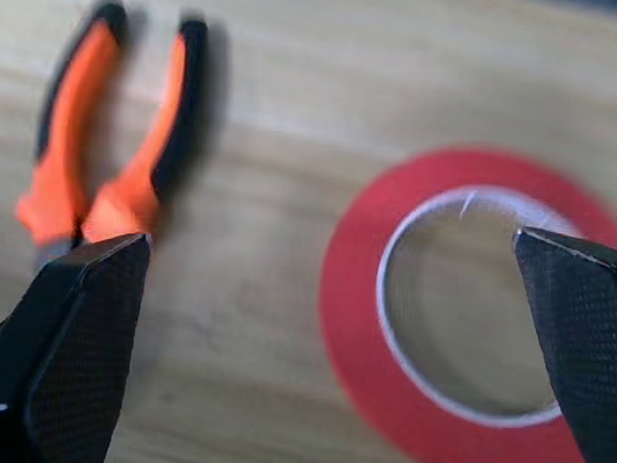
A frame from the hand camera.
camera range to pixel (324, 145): 207 mm
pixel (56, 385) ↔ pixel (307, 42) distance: 192 mm
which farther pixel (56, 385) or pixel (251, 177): pixel (251, 177)
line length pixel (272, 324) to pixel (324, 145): 72 mm
